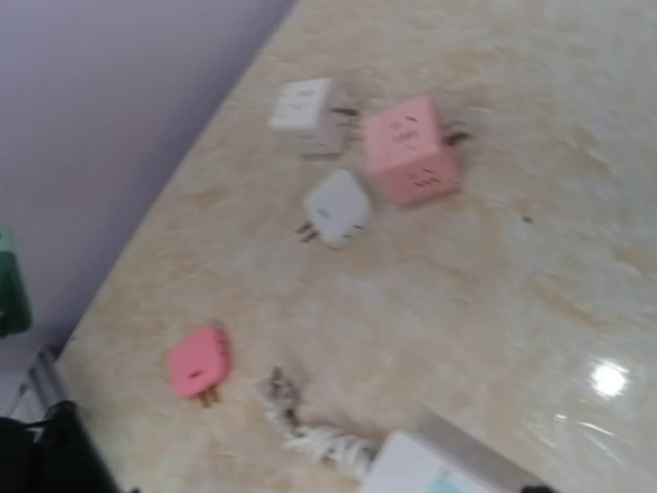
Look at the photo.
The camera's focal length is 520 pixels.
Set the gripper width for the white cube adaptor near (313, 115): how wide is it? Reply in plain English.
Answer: The real-world width of the white cube adaptor near (313, 115) is close to 7.5 cm.
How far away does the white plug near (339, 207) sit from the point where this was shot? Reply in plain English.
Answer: From where the picture was taken, the white plug near (339, 207) is about 46.2 cm away.
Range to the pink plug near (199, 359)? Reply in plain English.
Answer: From where the picture was taken, the pink plug near (199, 359) is about 48.0 cm away.
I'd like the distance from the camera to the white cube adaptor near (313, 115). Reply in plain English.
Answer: From the lens, the white cube adaptor near (313, 115) is about 47.0 cm away.
